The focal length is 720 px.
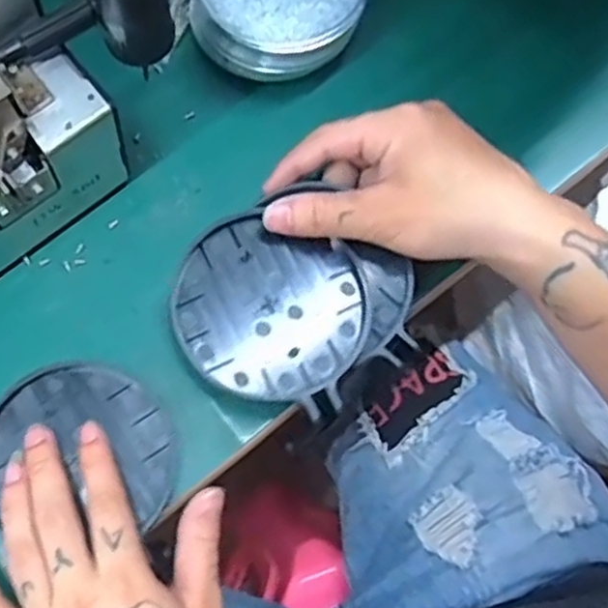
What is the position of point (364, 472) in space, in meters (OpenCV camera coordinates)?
(0.045, 0.135, 0.578)

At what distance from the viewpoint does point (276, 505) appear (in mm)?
971

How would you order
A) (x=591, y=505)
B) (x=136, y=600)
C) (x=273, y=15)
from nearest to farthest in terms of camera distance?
(x=136, y=600) → (x=273, y=15) → (x=591, y=505)

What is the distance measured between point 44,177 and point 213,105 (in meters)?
0.132

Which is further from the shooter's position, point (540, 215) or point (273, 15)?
point (273, 15)

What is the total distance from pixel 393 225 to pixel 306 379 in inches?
3.41

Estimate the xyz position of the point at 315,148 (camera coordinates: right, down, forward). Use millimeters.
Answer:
(4, -80, 381)

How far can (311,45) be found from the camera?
0.401m

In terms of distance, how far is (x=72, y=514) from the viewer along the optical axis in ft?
1.086

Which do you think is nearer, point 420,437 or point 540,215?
point 540,215

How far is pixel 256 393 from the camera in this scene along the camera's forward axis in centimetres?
35.8

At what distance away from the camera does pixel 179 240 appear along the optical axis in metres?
0.404

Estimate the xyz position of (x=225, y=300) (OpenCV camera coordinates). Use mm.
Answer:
(-42, -2, 371)

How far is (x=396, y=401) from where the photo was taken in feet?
1.951

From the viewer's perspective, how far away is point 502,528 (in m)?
0.509

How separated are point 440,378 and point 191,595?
325 mm

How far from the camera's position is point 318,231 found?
370 mm

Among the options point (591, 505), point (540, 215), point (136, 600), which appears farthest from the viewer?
point (591, 505)

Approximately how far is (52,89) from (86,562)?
0.729 ft

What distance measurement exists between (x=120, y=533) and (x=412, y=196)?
212mm

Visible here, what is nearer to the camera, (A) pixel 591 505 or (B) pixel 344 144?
(B) pixel 344 144

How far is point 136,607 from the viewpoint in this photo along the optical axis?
1.020 feet

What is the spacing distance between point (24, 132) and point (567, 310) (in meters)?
0.268
